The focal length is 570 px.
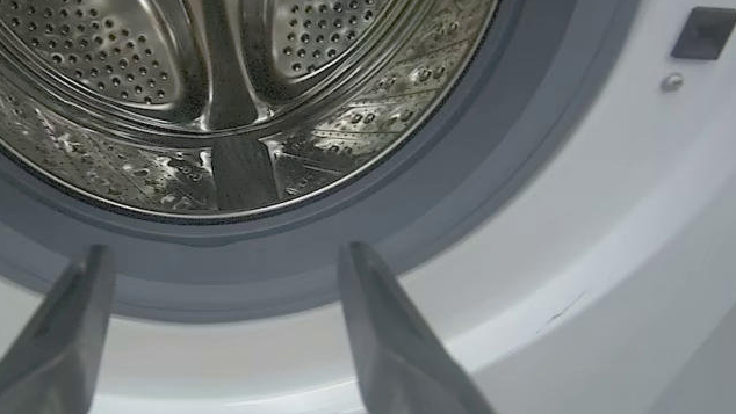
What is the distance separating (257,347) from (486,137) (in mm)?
174

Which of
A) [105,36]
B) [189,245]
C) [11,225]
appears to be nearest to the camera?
[11,225]

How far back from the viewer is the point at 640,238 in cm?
33.5

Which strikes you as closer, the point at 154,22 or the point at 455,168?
the point at 455,168

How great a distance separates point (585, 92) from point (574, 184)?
5.5 centimetres

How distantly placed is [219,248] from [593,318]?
21.7 cm

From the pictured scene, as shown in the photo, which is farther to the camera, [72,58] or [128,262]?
[72,58]

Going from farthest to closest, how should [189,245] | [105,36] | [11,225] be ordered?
[105,36], [189,245], [11,225]

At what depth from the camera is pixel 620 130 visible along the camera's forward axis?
307 millimetres

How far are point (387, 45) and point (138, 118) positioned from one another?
28.8 centimetres

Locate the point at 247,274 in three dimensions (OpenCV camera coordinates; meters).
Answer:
(-0.067, 0.038, 0.316)

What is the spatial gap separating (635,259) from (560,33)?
5.32 inches

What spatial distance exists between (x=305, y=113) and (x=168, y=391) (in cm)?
39.7

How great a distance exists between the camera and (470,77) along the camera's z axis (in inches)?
13.01

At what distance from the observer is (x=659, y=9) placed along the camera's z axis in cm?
27.2

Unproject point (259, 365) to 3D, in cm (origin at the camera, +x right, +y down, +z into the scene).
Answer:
(-6.6, 9.9, 34.7)

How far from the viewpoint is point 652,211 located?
13.03 inches

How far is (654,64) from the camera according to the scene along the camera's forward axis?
28.8cm

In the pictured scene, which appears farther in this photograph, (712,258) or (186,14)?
(186,14)

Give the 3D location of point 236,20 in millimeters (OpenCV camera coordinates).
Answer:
(-138, -198, 599)

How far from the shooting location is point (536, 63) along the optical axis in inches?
11.18

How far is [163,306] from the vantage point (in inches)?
11.89

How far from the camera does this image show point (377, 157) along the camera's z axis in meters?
0.372
